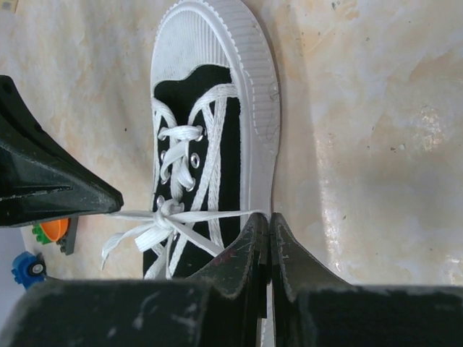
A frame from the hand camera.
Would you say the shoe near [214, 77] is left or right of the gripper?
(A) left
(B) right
(A) left
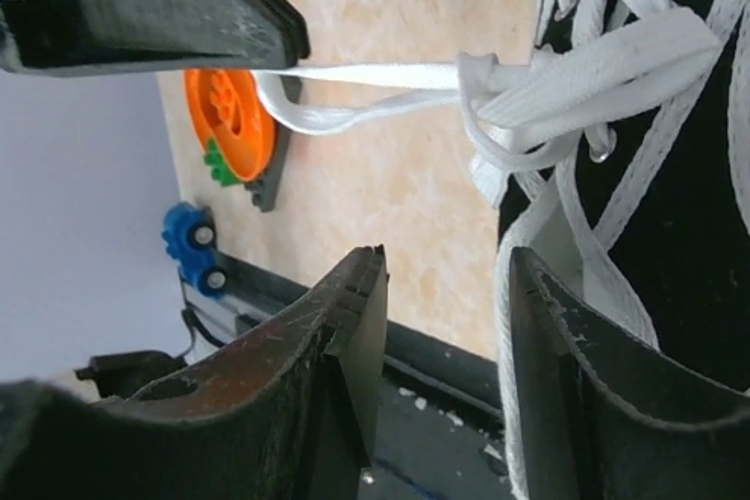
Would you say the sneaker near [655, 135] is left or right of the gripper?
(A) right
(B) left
(A) right
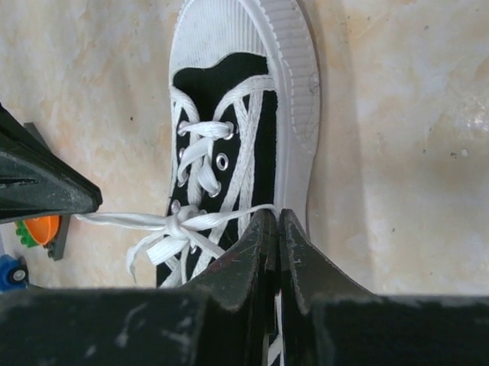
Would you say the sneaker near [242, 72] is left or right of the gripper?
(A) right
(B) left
(B) left
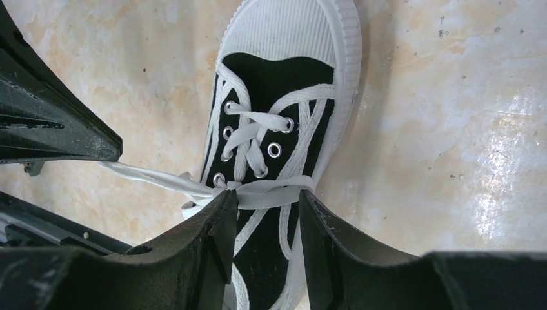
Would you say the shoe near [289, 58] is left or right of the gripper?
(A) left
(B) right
(B) right
